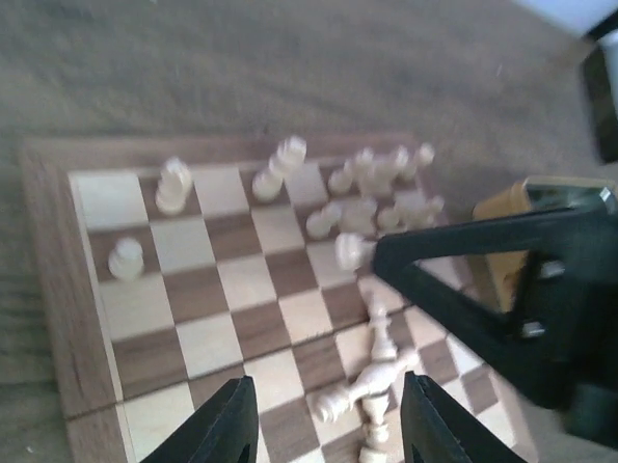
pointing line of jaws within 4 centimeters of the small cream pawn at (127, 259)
no

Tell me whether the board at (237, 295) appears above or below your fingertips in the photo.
above

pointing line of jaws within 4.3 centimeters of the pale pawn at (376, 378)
no

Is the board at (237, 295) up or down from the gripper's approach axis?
down

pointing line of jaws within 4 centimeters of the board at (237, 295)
no

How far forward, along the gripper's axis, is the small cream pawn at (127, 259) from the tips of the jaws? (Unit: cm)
about 10.1 centimeters

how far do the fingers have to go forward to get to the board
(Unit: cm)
about 13.3 centimeters

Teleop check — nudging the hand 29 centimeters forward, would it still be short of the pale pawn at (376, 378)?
no

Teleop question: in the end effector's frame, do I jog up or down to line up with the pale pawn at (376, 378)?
down

